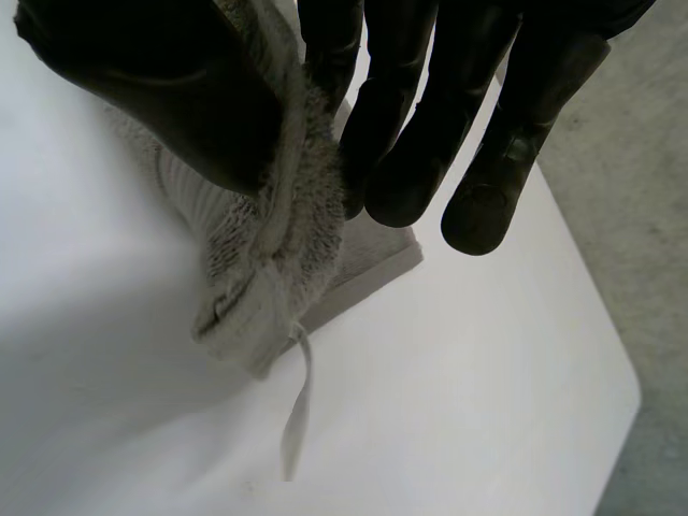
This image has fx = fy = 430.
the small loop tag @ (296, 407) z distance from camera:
0.28 meters
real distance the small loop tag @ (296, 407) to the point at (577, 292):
0.52 meters
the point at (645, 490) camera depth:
0.71 meters
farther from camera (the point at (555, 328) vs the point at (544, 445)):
the point at (555, 328)
